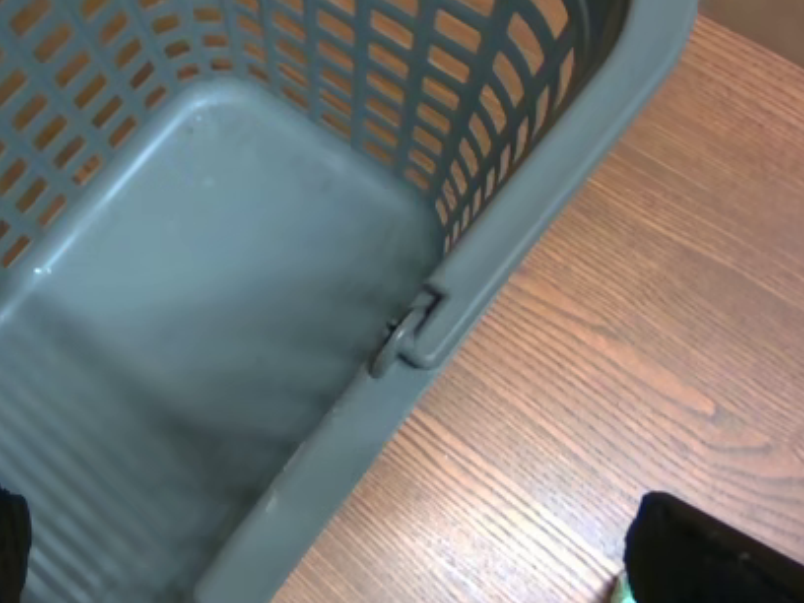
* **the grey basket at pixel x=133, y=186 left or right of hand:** left
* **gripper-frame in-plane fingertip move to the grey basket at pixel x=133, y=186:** left by 13.3 cm / down by 5.8 cm
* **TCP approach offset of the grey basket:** 36.7 cm
